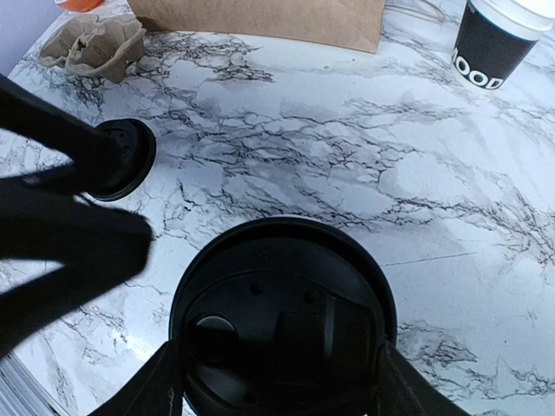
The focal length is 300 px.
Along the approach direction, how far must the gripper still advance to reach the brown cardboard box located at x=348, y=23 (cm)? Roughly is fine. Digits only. 25
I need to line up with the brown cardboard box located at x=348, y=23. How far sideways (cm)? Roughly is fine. right 8
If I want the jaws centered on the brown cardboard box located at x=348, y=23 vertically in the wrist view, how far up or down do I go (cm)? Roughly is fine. up 14
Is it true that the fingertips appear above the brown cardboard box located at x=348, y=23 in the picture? no
